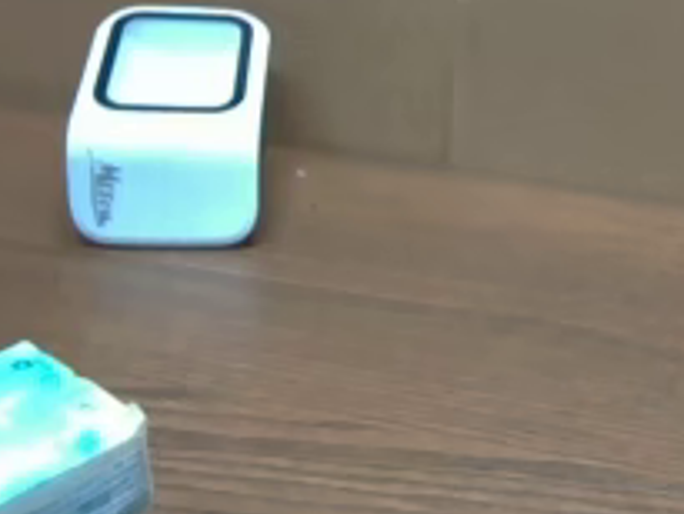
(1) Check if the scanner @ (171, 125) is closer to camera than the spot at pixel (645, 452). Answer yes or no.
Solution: no
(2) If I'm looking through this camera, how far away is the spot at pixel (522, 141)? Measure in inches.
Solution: roughly 24.7 in
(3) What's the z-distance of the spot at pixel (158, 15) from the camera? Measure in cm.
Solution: roughly 60.3 cm
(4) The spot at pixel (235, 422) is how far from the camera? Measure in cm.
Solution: roughly 43.3 cm
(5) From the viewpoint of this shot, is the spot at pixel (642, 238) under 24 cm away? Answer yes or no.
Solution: no
